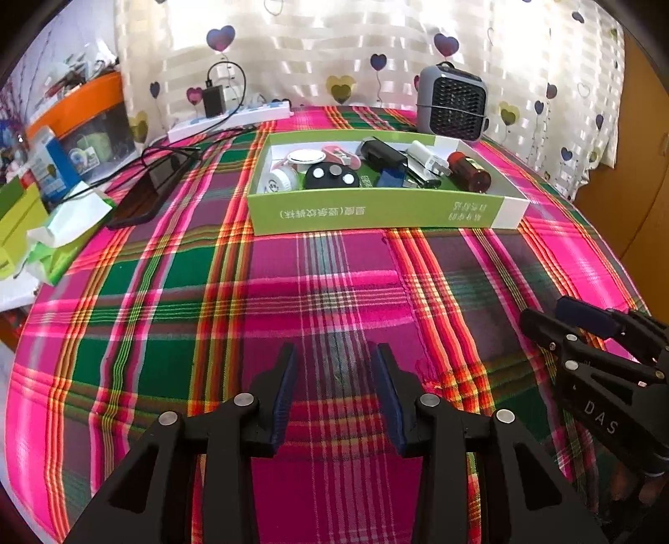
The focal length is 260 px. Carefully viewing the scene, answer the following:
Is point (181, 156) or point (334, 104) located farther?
point (334, 104)

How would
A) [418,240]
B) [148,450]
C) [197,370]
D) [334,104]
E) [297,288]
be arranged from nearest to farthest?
[148,450]
[197,370]
[297,288]
[418,240]
[334,104]

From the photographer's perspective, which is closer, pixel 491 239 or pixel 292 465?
pixel 292 465

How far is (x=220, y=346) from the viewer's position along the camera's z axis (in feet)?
0.42

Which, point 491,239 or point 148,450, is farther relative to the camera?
point 491,239

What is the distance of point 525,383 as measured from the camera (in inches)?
4.36

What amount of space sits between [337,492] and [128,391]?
0.411 ft

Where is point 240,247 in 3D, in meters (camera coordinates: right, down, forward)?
(-0.068, -0.027, 0.176)

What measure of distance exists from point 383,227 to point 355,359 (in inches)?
4.12

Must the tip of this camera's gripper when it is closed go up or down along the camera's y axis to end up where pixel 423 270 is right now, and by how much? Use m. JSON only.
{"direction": "up", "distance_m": 0.044}

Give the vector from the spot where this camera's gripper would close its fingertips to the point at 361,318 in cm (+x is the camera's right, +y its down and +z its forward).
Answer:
(1.6, -1.6, 1.0)

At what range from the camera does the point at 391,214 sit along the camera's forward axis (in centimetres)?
17.7

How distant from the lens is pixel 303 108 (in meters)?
0.47

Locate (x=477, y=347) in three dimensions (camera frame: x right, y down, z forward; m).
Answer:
(0.082, 0.036, 0.128)

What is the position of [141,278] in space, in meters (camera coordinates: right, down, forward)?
(-0.147, -0.004, 0.158)

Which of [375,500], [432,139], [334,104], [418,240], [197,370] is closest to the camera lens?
[375,500]

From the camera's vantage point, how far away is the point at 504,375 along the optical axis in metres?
0.12

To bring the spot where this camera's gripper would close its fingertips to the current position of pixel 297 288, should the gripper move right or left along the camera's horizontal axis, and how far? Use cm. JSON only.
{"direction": "left", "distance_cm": 2.1}

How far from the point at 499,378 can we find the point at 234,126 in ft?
1.76

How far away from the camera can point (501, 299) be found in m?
0.15

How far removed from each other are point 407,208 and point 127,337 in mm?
214

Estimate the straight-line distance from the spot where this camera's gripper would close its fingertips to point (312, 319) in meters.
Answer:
0.02

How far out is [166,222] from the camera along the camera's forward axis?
0.20 metres

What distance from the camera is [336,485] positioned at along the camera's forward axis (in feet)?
0.28

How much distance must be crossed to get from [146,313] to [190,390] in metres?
0.07

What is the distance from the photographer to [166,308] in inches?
5.59

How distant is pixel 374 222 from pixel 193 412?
0.17 meters
